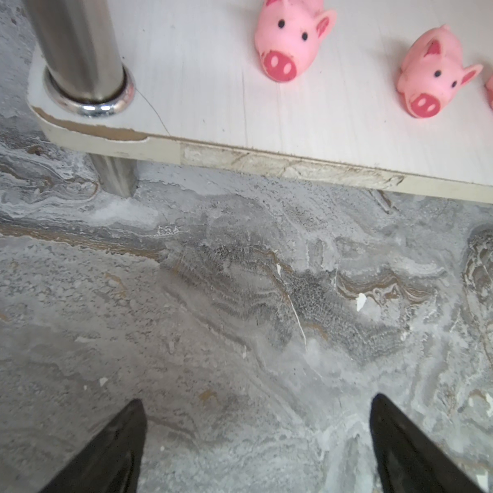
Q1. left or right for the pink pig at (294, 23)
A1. Right

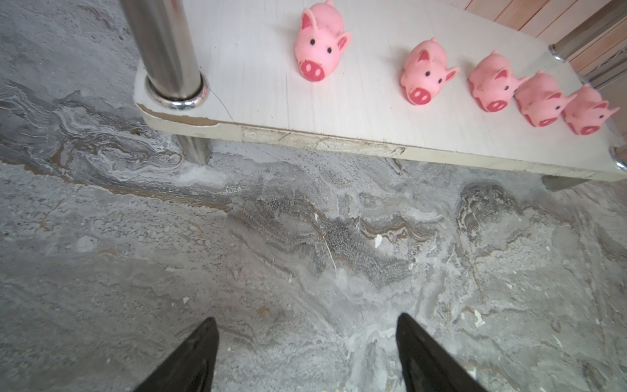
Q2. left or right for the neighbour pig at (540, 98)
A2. Right

